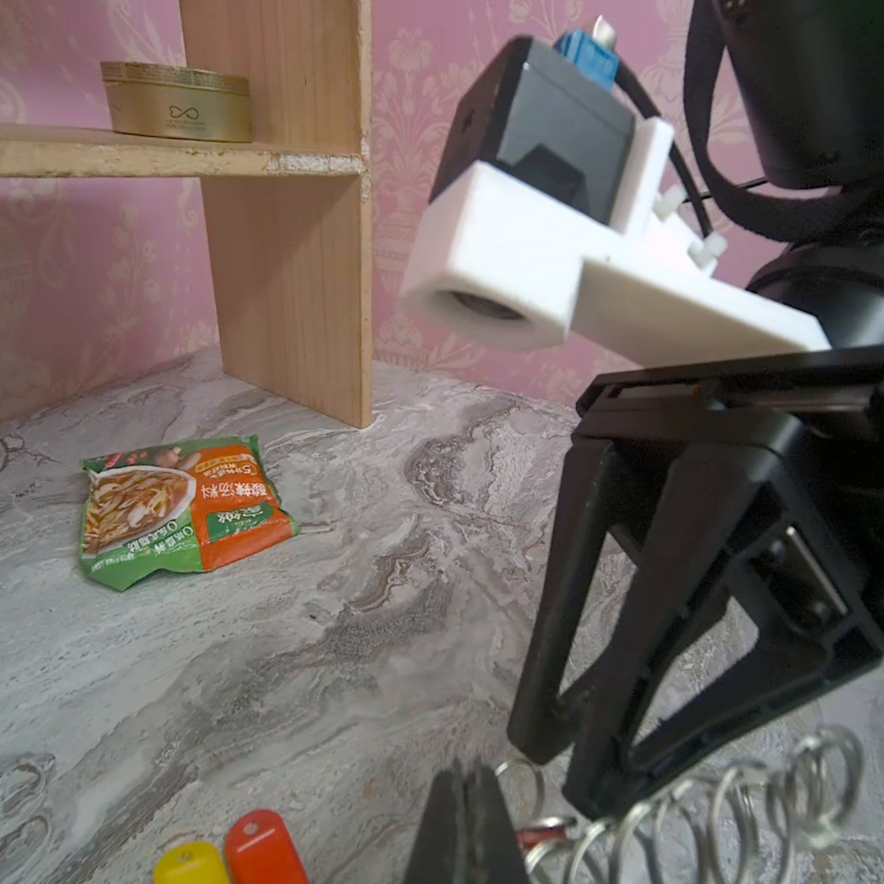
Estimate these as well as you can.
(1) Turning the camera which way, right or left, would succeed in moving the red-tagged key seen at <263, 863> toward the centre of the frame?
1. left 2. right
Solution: 1
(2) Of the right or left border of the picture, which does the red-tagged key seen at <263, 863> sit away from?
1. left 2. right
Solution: 2
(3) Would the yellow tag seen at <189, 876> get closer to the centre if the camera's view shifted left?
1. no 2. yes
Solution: 2
